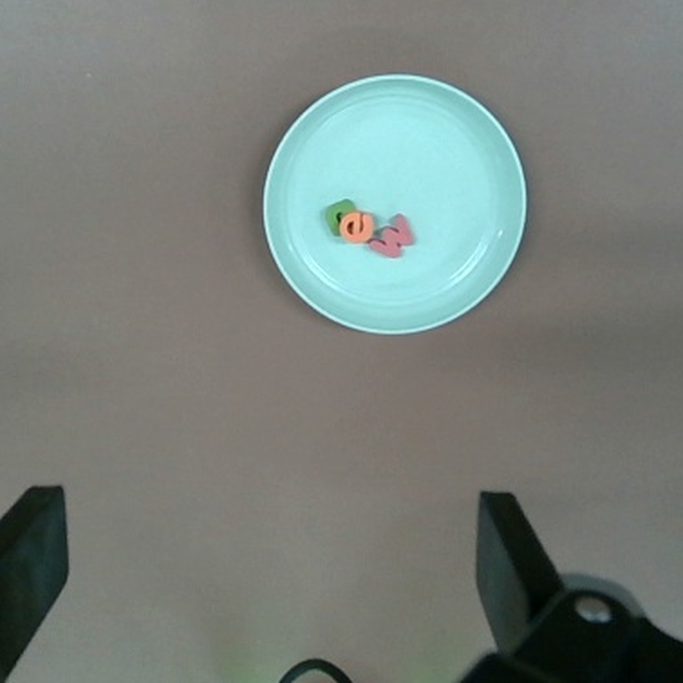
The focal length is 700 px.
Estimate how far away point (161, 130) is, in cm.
54.2
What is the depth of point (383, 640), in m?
0.647
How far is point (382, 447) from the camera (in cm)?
60.0
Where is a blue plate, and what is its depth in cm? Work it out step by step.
Location: (405, 145)
Edge pixels: (264, 205), (524, 205)
Size in the image = 524 - 264 = 260 px
True size ≈ 19.7 cm
Depth = focal length × true size / size in the image = 700 × 19.7 / 260 = 53.0 cm
